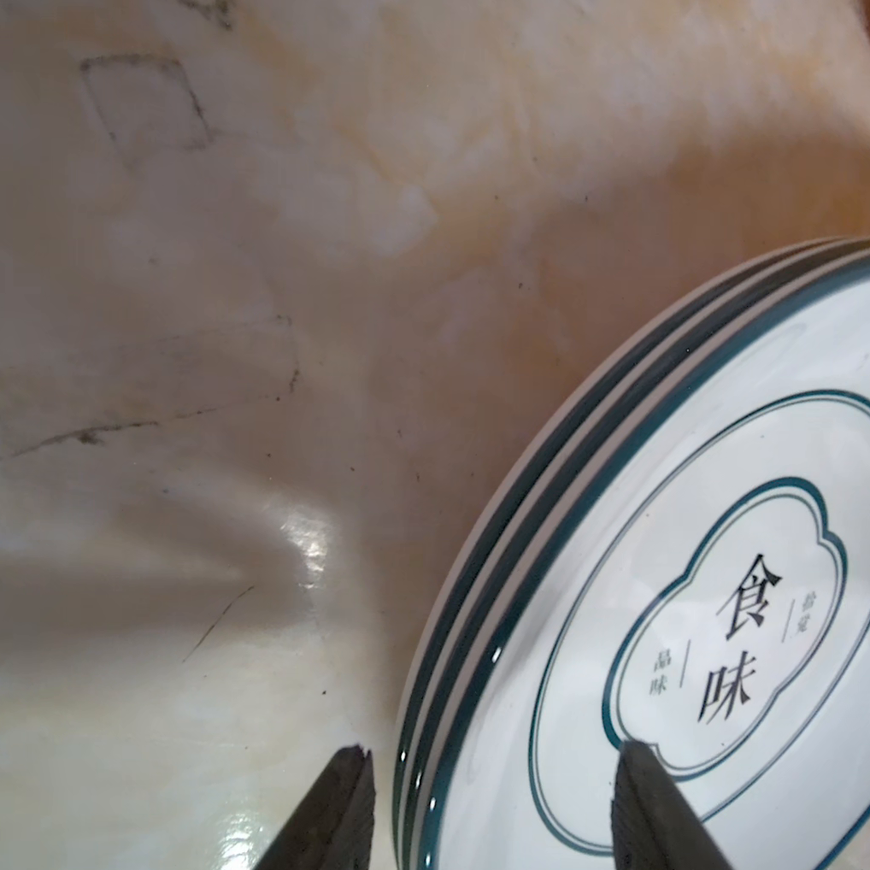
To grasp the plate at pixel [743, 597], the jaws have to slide right.
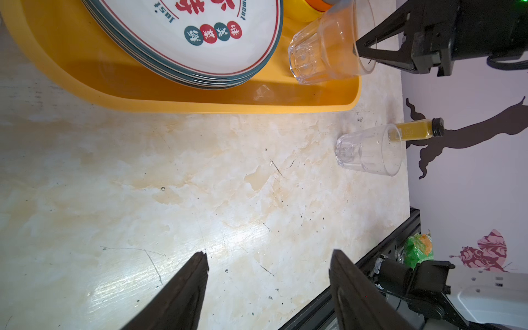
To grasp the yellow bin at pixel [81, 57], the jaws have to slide left.
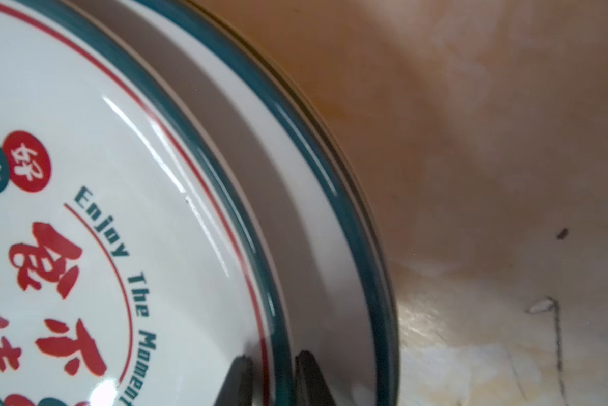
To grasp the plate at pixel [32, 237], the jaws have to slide left.
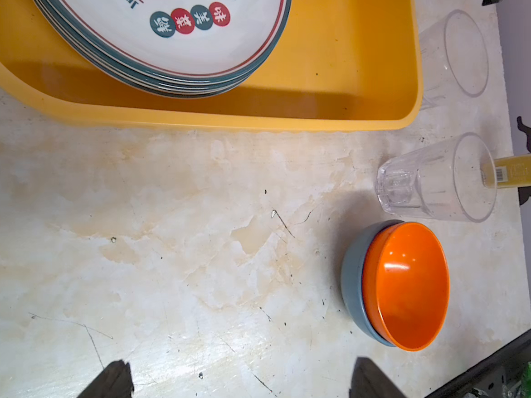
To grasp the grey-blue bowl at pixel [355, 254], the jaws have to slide right.
